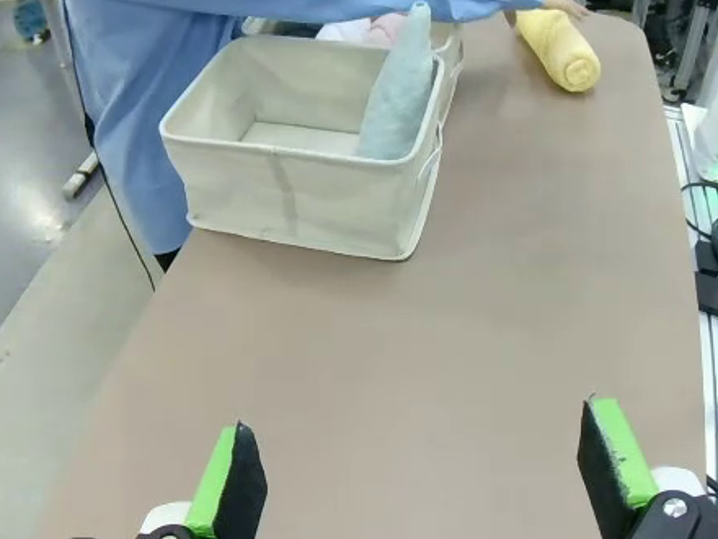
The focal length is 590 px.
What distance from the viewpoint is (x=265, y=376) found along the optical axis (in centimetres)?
56.4

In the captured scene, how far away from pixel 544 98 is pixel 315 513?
26.67 inches

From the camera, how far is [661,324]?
585 millimetres

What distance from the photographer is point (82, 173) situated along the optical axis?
6.916 feet

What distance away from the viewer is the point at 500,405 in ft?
1.762

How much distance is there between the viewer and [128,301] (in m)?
1.728

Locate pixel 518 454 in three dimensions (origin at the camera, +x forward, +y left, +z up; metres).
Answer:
(0.503, -0.143, -0.167)

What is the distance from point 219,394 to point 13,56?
323.5cm

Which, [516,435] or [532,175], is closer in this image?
[516,435]

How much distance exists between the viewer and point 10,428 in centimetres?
144.0

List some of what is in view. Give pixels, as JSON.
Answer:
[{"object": "pink roll", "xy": [382, 26]}]

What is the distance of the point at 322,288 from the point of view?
63.1 cm

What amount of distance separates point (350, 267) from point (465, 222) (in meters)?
0.150

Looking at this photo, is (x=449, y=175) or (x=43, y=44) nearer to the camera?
(x=449, y=175)

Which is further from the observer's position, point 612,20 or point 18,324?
point 18,324

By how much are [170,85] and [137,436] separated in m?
0.449

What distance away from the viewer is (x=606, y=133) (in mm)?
792

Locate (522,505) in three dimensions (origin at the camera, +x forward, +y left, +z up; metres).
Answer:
(0.473, -0.142, -0.205)
